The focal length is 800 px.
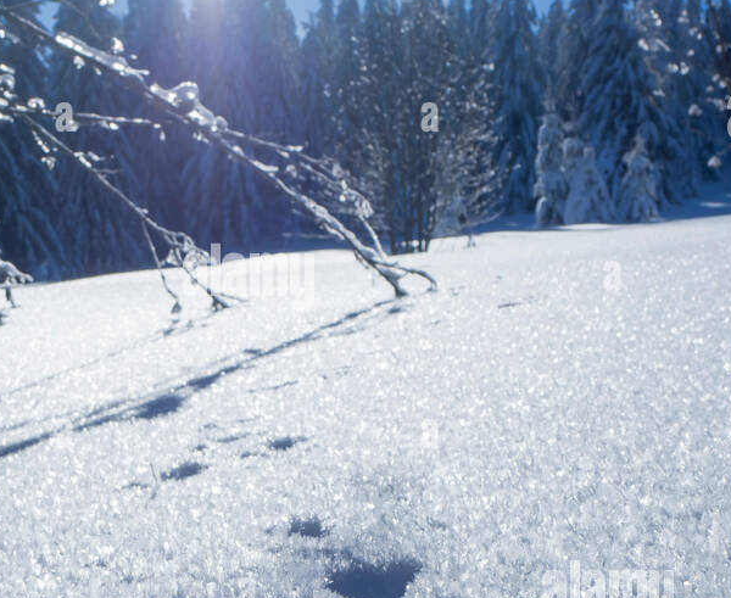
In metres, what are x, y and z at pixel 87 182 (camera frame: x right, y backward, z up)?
(-8.63, -23.93, 3.62)

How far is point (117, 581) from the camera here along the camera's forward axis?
1.36 m

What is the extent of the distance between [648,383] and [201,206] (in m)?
31.5

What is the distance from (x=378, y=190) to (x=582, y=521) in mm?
16815

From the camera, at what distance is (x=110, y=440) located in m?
2.28

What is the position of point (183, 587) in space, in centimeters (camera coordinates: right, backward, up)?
(-31, -132, -49)

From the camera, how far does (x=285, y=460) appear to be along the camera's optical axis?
194cm

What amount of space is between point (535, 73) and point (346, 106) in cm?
2368

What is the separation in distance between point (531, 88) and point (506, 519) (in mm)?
40220

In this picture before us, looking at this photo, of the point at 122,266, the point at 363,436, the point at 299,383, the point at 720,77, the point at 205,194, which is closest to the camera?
the point at 363,436

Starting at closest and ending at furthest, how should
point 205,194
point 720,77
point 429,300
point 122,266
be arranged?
point 429,300 < point 720,77 < point 122,266 < point 205,194

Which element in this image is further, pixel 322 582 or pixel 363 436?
pixel 363 436

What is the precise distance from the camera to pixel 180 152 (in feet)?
101

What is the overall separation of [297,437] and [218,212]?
103 ft

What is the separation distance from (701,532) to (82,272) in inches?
1044

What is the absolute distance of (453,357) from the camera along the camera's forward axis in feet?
9.32

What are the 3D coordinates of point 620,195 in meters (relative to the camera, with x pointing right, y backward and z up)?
(10.13, -34.76, 4.16)

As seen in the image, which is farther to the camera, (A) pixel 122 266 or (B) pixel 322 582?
(A) pixel 122 266

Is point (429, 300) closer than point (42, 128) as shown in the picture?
No

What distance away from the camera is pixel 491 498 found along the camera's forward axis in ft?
5.26

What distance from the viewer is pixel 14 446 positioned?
2322mm

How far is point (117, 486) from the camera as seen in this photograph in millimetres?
1871

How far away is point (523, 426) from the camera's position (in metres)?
2.00
